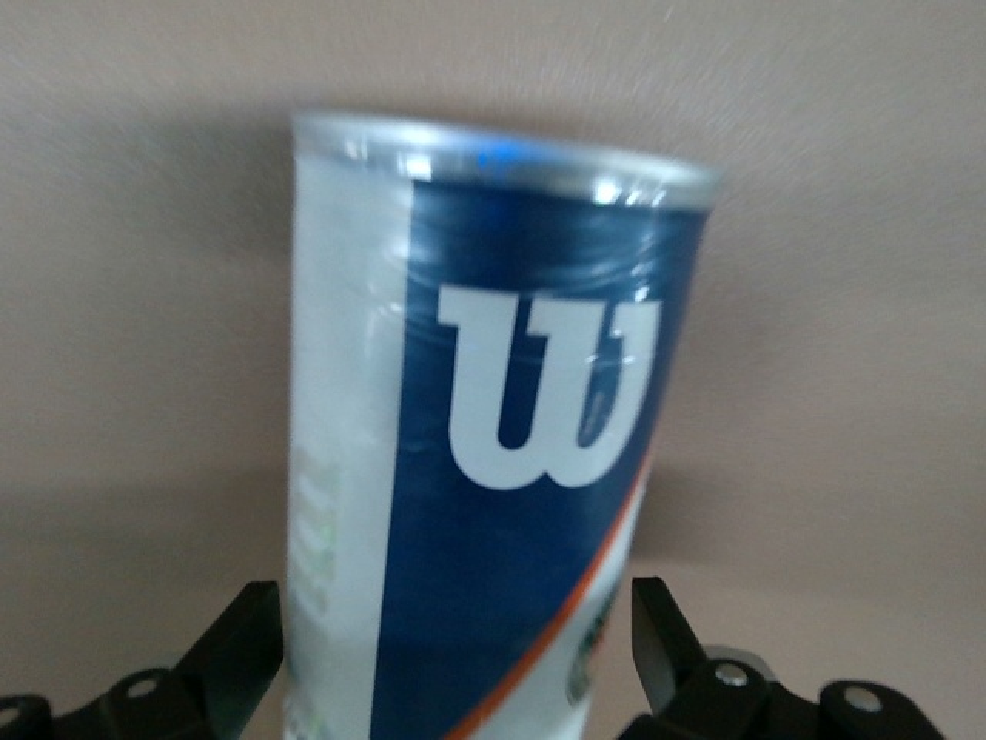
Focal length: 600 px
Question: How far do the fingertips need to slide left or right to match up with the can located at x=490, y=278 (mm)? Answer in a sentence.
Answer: In the left-right direction, the can is displaced from the claw by 9 millimeters right.

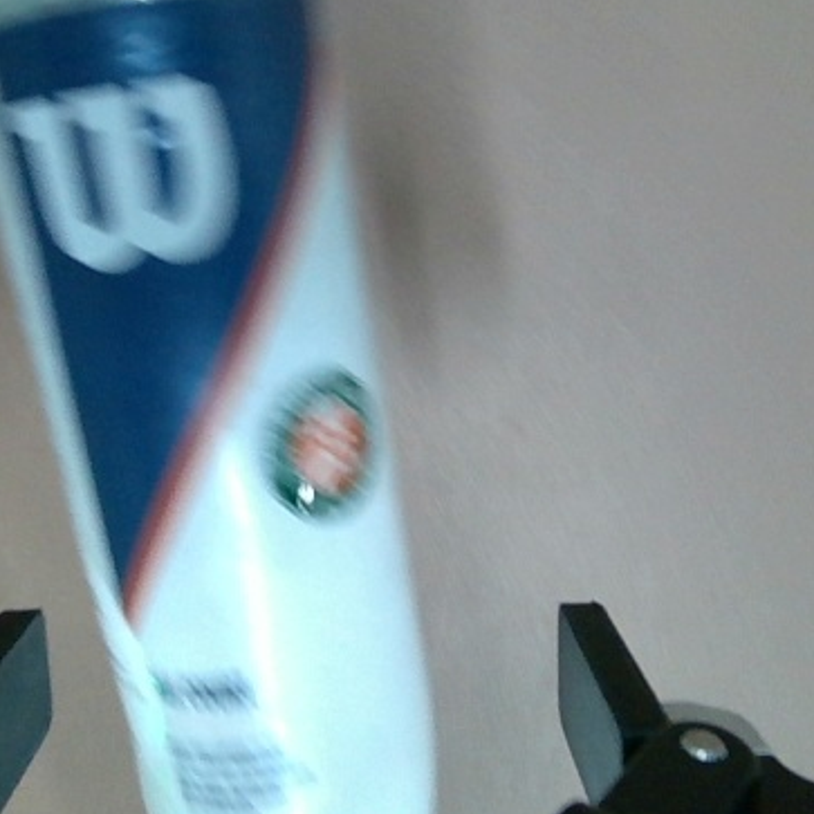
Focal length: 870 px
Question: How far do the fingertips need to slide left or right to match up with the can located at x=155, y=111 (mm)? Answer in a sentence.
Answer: In the left-right direction, the can is displaced from the claw by 22 millimeters left.

